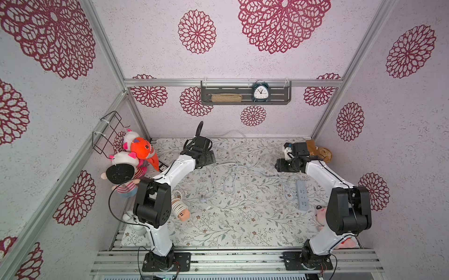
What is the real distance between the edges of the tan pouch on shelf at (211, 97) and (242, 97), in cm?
16.4
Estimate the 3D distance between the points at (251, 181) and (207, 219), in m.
0.331
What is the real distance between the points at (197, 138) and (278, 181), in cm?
55.6
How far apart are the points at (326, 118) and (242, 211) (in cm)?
80.2
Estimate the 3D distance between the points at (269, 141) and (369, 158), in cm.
56.2
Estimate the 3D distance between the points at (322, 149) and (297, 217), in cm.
44.3
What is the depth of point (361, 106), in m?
0.861
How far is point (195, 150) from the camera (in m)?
0.738
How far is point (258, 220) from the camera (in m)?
0.873
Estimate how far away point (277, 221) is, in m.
0.875
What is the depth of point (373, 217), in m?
0.796
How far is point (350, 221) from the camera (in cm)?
47.5
